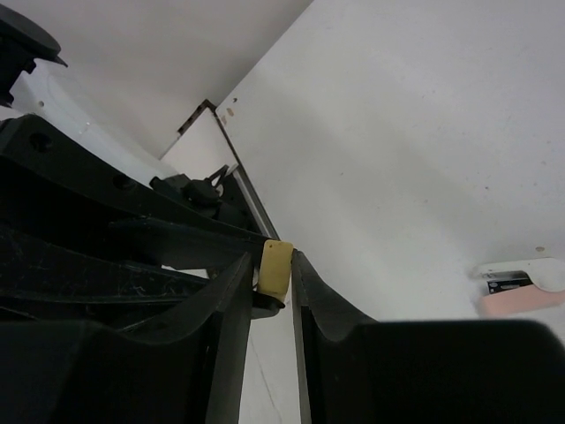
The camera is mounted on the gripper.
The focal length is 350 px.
**Question:** How far back from the lens is the small yellow eraser at 277,252 (centimetres)? No need to be exact.
**Answer:** 15 cm

